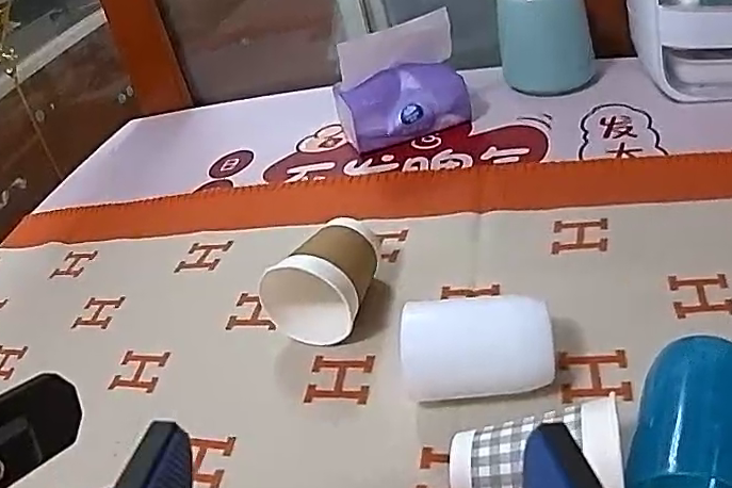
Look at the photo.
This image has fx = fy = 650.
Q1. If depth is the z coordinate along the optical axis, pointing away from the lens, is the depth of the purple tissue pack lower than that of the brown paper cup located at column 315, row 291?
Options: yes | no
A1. no

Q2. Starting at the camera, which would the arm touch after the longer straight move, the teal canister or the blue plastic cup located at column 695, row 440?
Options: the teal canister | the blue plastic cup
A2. the teal canister

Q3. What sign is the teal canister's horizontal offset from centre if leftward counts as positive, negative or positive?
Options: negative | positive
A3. negative

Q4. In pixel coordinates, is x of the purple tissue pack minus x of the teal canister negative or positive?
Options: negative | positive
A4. negative

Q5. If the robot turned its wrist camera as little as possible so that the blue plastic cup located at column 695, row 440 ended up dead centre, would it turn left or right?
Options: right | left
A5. right

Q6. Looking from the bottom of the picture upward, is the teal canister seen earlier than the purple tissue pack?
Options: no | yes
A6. no

